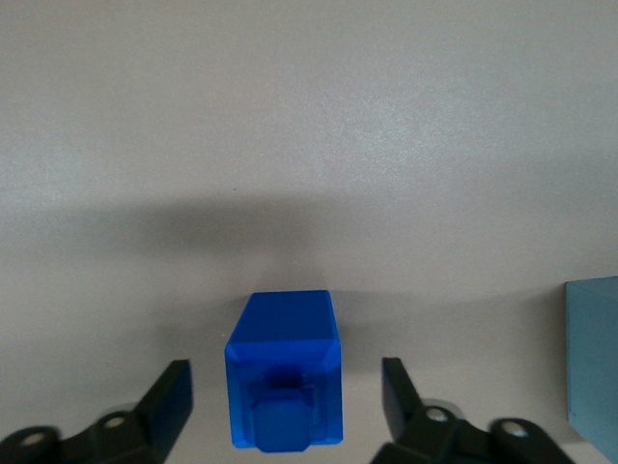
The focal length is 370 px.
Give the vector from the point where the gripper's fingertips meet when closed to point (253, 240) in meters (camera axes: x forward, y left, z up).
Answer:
(0.052, 0.023, 0.049)

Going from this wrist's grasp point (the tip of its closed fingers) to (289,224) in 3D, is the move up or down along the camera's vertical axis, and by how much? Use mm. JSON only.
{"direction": "up", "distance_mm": 58}

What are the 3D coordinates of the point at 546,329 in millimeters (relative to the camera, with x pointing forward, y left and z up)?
(218, -138, -57)

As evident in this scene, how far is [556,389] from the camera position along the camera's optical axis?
22.3cm

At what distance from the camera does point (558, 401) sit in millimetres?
224

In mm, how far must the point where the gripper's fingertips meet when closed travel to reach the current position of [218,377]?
84

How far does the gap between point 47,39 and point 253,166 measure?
12.2 centimetres

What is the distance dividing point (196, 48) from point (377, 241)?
14.0 centimetres

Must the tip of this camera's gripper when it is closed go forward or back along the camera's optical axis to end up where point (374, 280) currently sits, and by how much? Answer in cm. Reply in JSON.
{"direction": "forward", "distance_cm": 5.7}

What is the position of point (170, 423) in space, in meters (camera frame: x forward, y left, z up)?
(0.122, 0.047, -0.063)

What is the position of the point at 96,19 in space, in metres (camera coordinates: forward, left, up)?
(0.188, 0.111, 0.109)

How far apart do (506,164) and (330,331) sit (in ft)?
0.445

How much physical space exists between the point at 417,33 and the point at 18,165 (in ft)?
0.732

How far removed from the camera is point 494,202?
0.207 metres

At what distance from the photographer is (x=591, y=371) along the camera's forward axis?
7.77 inches

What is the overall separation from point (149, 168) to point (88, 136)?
0.117 feet

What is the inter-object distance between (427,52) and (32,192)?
0.737 feet

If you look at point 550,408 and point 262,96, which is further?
point 550,408

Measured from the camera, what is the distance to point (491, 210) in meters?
0.208

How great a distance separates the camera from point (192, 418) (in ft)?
0.724

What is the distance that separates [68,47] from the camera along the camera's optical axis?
19.0 centimetres

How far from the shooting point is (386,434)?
0.226 m

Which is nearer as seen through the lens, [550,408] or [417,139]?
[417,139]

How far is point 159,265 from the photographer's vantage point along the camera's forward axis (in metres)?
0.207
